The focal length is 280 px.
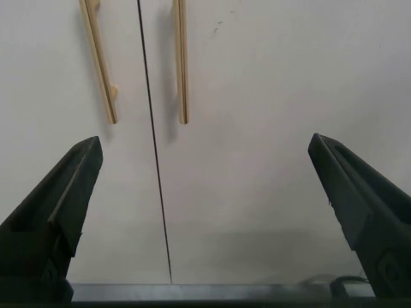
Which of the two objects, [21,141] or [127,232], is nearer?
[21,141]

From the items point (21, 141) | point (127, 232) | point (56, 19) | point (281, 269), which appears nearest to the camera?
point (56, 19)

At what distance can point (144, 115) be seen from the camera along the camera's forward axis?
0.32m

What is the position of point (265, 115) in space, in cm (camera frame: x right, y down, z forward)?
(7.0, -4.5, 33.4)

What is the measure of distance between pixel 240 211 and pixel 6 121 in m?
0.35

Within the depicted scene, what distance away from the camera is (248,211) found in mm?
455

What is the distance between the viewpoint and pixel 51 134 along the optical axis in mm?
332

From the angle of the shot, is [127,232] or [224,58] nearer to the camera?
[224,58]

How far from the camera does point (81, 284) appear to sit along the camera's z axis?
603 mm

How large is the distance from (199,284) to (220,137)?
0.42 m

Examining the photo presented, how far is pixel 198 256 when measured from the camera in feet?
1.79

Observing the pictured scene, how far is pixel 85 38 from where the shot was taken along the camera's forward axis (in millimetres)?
259

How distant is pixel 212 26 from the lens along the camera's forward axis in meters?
0.26

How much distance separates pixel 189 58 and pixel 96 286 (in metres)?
0.57

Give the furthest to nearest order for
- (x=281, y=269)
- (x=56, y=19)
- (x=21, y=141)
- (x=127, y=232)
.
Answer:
1. (x=281, y=269)
2. (x=127, y=232)
3. (x=21, y=141)
4. (x=56, y=19)

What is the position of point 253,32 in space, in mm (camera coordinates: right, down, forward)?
(45, -117, 269)

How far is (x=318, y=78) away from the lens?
12.08 inches

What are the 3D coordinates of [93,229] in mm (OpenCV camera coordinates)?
(-195, 132, 468)

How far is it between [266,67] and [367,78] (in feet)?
0.38

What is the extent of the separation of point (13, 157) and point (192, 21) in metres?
0.29

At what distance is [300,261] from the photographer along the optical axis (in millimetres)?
573

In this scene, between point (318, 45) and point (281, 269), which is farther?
point (281, 269)

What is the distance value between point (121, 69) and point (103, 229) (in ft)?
0.99
